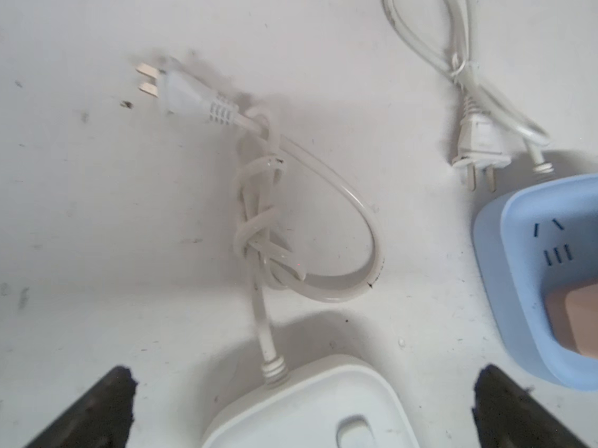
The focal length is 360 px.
- If the blue power strip at 562,231 shifted slightly left in the frame, would the horizontal distance between the blue power strip at 562,231 and the white power strip at 316,439 shrink? Return JSON.
- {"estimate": "yes"}
- Does a band rising from the image's bottom edge touch the white power strip at 316,439 before it touches the blue power strip at 562,231? Return JSON.
- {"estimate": "yes"}
- Would the NumPy slice img[:, :img.shape[1] // 2] include the blue power strip at 562,231? Return JSON.
- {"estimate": "no"}
